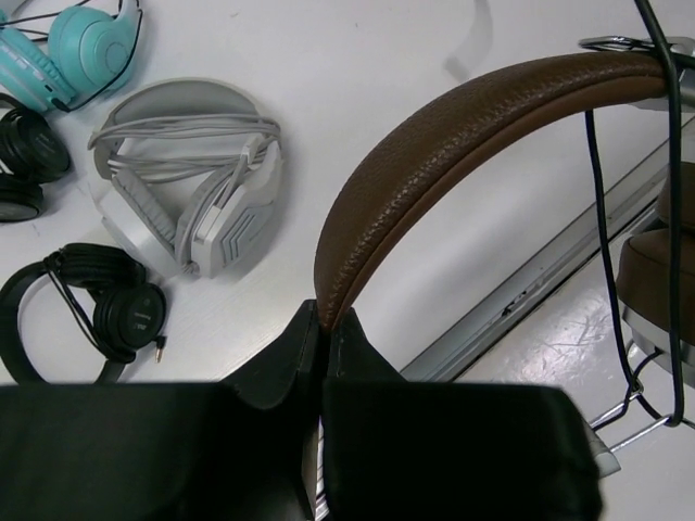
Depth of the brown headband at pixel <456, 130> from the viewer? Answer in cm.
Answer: 10.4
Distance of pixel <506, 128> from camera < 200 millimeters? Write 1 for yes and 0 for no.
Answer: 1
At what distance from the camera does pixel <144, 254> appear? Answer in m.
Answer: 0.381
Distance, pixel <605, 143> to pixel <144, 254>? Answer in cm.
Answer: 50.3
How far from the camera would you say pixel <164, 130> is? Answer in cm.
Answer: 42.6
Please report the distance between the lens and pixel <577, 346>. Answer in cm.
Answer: 43.7
